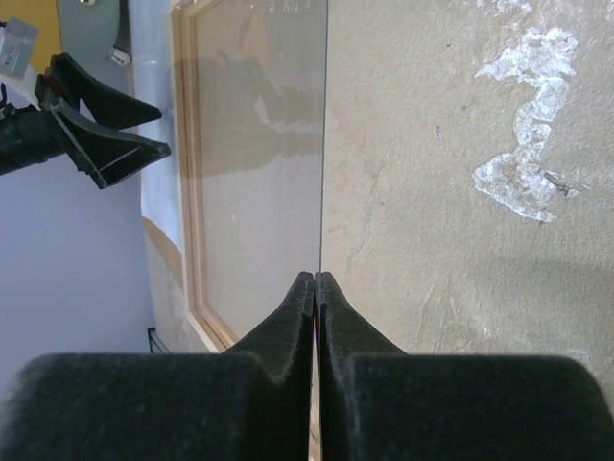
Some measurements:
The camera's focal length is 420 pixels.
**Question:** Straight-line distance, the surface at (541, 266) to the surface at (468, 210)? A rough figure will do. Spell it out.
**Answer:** Three centimetres

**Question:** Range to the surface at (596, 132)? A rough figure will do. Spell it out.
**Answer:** Twelve centimetres

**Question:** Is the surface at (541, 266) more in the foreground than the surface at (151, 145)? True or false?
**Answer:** True

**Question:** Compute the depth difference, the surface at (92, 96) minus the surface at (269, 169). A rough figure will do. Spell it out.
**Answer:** Twenty centimetres

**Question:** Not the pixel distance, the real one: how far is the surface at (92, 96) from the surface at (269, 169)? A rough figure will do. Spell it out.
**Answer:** Thirty-three centimetres

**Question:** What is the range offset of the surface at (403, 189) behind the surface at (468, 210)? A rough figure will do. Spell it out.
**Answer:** Three centimetres

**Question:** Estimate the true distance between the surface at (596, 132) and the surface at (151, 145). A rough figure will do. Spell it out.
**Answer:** Forty-three centimetres

